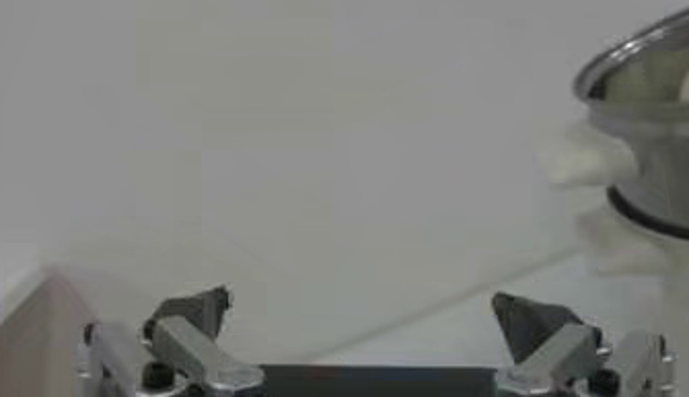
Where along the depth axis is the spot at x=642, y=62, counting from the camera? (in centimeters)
Depth: 47.1 cm.
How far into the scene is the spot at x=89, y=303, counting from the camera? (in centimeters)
Close to 70.1 cm.
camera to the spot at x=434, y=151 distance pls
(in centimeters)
It's 66.9 cm away.
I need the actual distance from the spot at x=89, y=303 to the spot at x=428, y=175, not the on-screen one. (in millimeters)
My estimate is 370 mm.
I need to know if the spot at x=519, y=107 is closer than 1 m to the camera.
Yep
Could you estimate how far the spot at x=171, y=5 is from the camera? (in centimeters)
62.8 cm from the camera.
